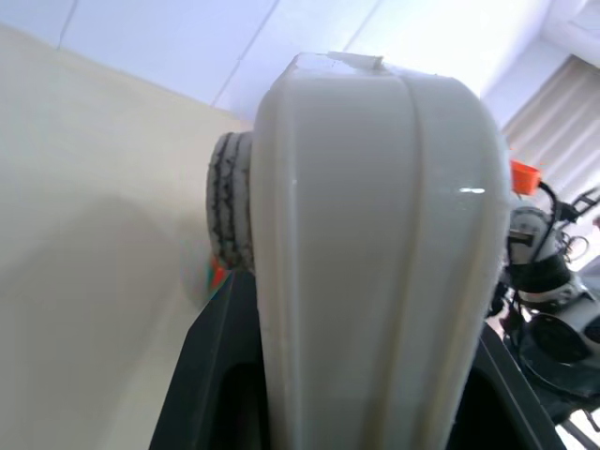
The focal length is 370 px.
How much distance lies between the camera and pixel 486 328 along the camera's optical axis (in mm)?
72

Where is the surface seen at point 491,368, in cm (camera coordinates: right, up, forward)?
(3.5, -2.6, 6.6)

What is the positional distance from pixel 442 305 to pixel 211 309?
4.1 centimetres

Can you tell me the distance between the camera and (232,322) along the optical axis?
2.59 inches

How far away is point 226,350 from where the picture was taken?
2.42 inches

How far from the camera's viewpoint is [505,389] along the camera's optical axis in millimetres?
63

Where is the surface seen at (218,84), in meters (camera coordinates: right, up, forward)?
(-0.180, 0.314, 0.813)

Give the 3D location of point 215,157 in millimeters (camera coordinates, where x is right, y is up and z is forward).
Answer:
(-15, 12, 65)

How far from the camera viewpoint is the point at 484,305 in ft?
0.20

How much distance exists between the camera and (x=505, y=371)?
6.6 centimetres

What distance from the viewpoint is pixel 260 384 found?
60 mm

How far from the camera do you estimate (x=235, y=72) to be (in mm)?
816

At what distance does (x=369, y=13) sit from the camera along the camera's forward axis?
0.86 meters

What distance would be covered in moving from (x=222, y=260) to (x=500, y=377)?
0.173 ft
